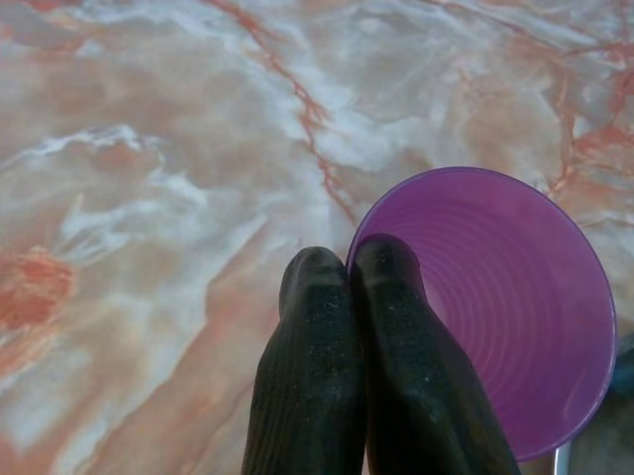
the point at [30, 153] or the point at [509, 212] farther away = point at [30, 153]
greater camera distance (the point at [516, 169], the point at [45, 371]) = point at [516, 169]
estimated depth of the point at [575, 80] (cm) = 35.1
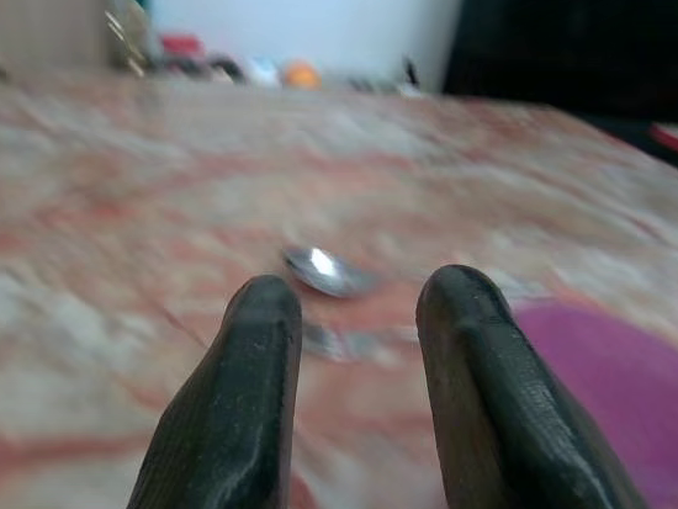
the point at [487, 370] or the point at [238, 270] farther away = point at [238, 270]
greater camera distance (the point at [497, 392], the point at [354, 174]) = point at [354, 174]
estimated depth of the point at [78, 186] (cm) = 41.1
